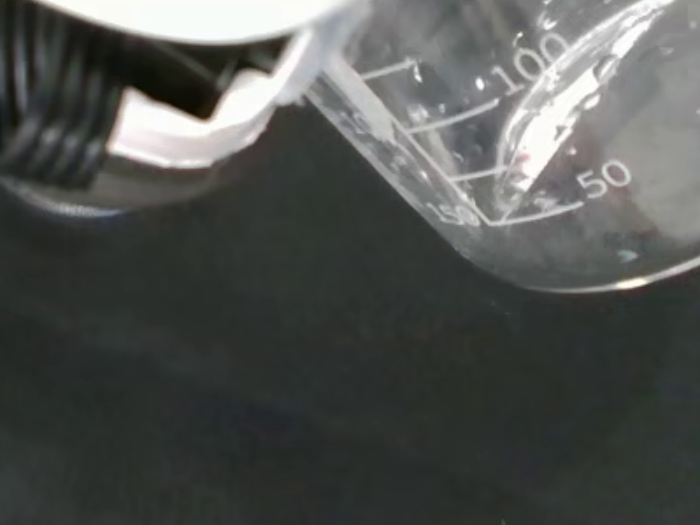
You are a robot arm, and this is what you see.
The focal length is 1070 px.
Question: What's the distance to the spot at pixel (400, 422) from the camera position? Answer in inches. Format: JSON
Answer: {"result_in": 11.2}

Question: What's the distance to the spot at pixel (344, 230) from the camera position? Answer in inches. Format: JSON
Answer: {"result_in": 11.6}

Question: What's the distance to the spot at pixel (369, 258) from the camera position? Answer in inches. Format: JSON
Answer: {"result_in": 11.5}

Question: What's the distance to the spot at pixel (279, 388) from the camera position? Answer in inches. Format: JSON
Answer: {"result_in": 11.2}

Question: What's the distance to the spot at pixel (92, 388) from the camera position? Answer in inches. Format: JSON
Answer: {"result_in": 11.1}

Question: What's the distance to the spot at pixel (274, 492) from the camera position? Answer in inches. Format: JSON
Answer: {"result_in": 11.0}

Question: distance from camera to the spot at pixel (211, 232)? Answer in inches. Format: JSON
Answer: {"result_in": 11.5}

